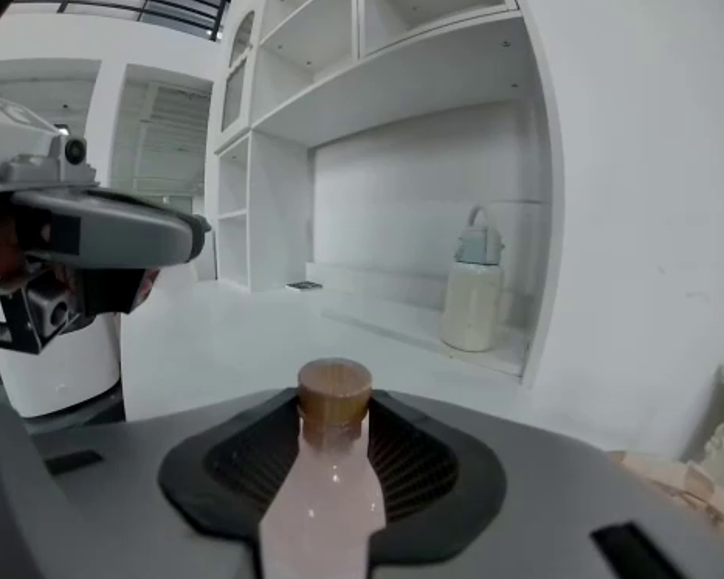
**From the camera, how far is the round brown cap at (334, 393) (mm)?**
Approx. 93 millimeters

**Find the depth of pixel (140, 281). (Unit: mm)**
Approx. 116 millimeters

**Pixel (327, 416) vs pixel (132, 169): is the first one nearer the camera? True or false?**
True

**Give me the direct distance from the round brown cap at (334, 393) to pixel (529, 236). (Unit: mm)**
Approx. 539 millimeters

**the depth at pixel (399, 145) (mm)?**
Approx. 584 millimeters

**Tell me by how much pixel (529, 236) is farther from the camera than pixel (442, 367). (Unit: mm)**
Approx. 119 millimeters

